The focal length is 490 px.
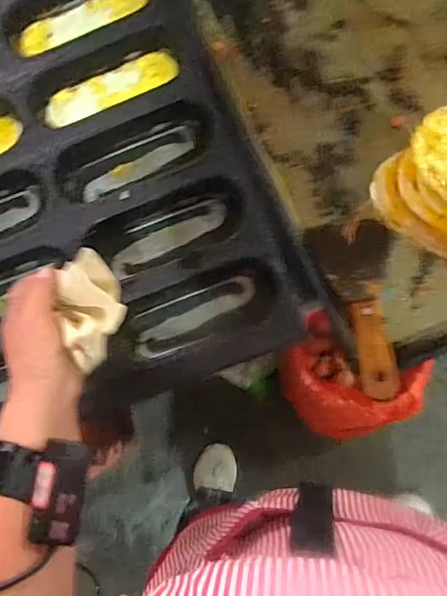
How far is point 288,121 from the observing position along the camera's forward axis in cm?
58.4

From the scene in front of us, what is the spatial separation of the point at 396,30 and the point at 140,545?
117.8cm

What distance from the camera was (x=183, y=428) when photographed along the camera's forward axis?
1.273 m

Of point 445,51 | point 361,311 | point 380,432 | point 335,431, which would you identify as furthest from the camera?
point 380,432

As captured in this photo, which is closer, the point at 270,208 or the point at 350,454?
the point at 270,208

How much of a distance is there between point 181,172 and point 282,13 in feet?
0.745

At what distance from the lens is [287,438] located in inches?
51.17

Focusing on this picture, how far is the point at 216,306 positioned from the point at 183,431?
2.639 feet

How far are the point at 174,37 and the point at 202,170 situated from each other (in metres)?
0.168

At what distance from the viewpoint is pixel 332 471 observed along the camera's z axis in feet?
4.168

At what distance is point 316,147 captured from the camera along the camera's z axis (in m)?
0.577

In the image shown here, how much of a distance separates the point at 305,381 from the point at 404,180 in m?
0.761

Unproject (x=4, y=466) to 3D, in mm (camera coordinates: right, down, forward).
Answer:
(-164, 127, 347)

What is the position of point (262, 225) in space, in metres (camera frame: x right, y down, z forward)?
(0.040, -0.077, 0.552)

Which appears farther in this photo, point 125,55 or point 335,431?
point 335,431

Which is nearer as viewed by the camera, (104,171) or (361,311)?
(361,311)

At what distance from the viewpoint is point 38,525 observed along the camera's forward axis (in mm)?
310

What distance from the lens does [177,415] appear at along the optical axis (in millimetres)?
1271

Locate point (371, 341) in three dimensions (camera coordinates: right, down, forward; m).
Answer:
(0.143, 0.044, 0.496)

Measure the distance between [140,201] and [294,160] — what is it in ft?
0.605

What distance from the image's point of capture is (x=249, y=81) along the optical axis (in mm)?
589

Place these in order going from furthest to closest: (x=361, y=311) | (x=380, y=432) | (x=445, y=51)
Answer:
(x=380, y=432) > (x=445, y=51) > (x=361, y=311)

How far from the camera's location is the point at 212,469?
1.165 m
